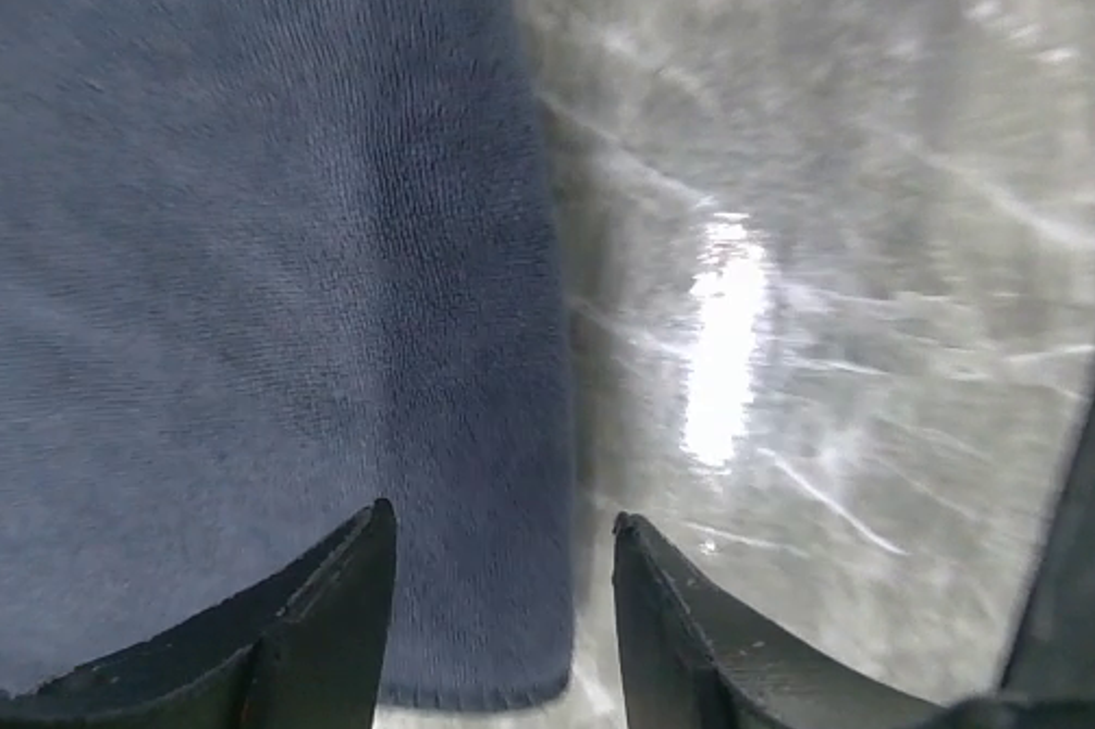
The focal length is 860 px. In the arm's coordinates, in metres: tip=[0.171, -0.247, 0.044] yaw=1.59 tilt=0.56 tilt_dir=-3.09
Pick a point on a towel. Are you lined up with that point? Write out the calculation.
Towel: pixel (203, 260)
Where the gripper would land: (510, 483)
Gap right in the picture ~ -0.059 m
Gap up in the picture ~ 0.042 m
Picture right, in the arm's axes = (cos(yaw), sin(yaw)) = (cos(1.59), sin(1.59)) = (-0.019, 1.000)
Picture up, in the arm's axes = (-sin(yaw), cos(yaw)) = (-1.000, -0.019)
Move = gap right * picture right + gap up * picture up = -0.059 * (-0.019, 1.000) + 0.042 * (-1.000, -0.019) = (-0.041, -0.060) m
New position = tip + move = (0.171, -0.247) + (-0.041, -0.060) = (0.130, -0.307) m
Distance to move = sqrt((-0.041)**2 + (-0.060)**2) = 0.073 m
Lined up (within 0.02 m)? 0.073 >= 0.02, so no
